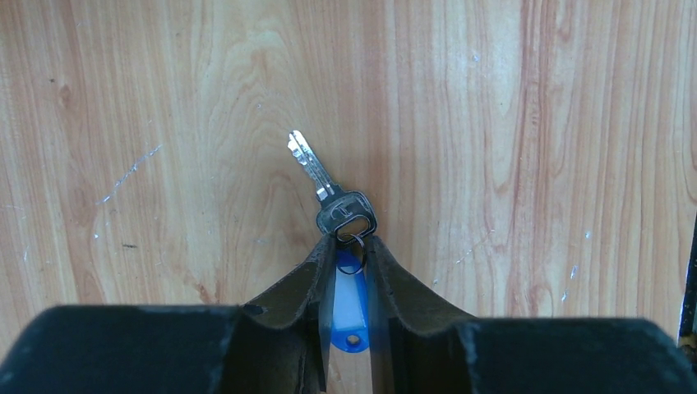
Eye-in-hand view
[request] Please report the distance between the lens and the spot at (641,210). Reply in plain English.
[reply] The spot at (641,210) appears at a camera distance of 139 millimetres.
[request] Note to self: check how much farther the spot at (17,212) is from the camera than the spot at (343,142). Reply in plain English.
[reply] Relative to the spot at (343,142), the spot at (17,212) is further back by 22 millimetres.
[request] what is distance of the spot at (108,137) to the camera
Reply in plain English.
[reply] The spot at (108,137) appears at a camera distance of 157 millimetres.
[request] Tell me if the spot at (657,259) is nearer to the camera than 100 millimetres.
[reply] No.
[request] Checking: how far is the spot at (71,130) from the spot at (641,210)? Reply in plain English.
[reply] The distance from the spot at (71,130) to the spot at (641,210) is 244 millimetres.
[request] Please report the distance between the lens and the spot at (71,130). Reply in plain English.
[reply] The distance from the camera to the spot at (71,130) is 158 millimetres.
